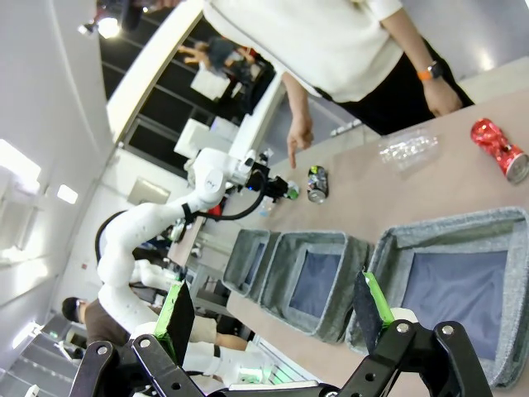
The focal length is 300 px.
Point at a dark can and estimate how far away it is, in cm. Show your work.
Position in the image: (318, 182)
Endpoints: (317, 165), (317, 203)
Size in pixels = 203 − 165 = 38 px
Actual size ≈ 11.8 cm
Distance = focal length × actual size / size in pixels = 300 × 11.8 / 38 = 93.2 cm
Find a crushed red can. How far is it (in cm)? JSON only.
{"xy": [511, 159], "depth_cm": 32.6}
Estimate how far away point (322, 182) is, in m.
0.873
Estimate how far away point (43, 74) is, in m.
2.019
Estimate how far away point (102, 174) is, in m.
5.707
